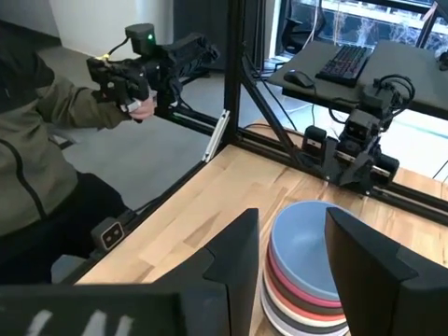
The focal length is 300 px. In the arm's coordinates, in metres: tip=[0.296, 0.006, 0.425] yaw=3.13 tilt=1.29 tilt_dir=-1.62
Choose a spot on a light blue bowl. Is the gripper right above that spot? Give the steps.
Light blue bowl: pixel (297, 246)
Going straight down, the gripper lands: below the image
Error right in the image ≈ 0.065 m
Error up in the image ≈ 0.188 m
Image right, in the arm's axes = (cos(yaw), sin(yaw)) = (cos(3.13), sin(3.13)) = (-1.000, 0.012)
Image up, in the arm's axes = (-sin(yaw), cos(yaw)) = (-0.012, -1.000)
Move = error right × image right + error up × image up = 0.065 × (-1.000, 0.012) + 0.188 × (-0.012, -1.000) = (-0.067, -0.187) m
Goal = tip + move = (0.296, 0.006) + (-0.067, -0.187) = (0.229, -0.181) m
Length of the move = √((-0.067)² + (-0.187)²) = 0.199 m
Lined up (within 0.02 m)? 0.199 ≥ 0.02, so no
